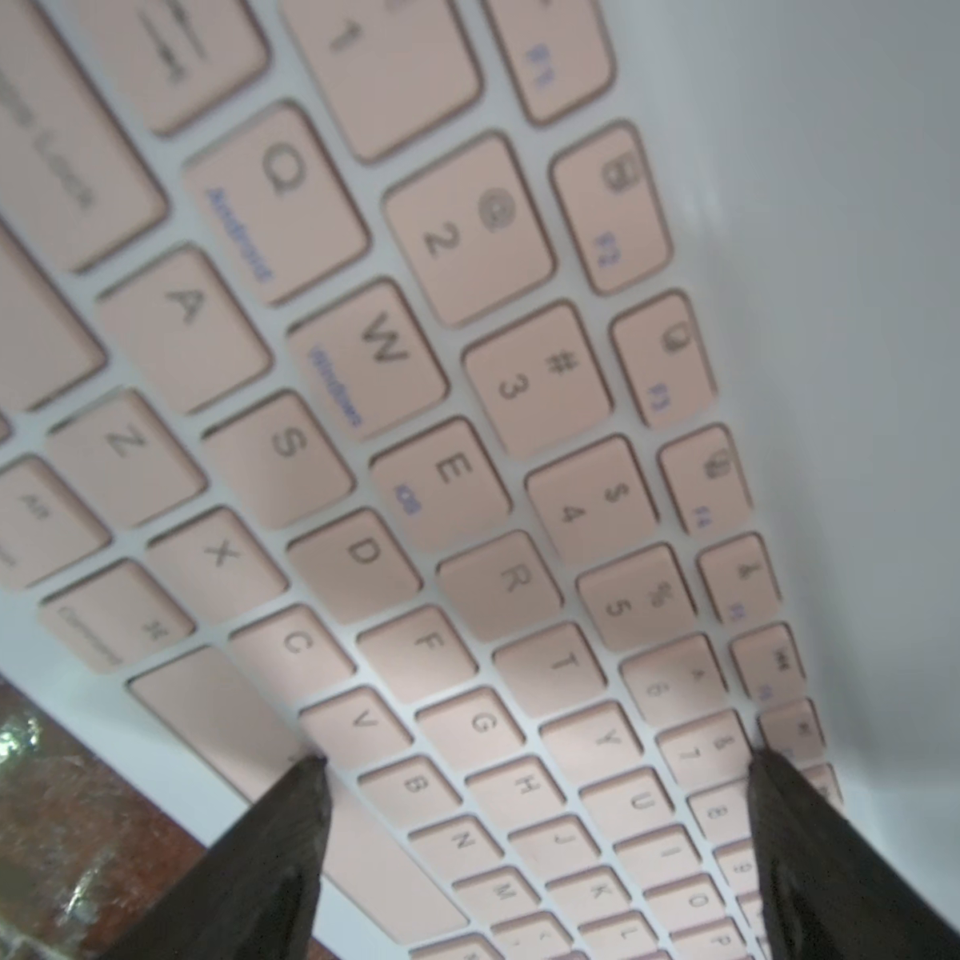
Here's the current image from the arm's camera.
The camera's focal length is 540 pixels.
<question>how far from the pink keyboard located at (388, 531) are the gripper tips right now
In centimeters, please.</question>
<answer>5.4 centimeters</answer>
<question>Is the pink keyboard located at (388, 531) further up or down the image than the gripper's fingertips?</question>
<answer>up</answer>
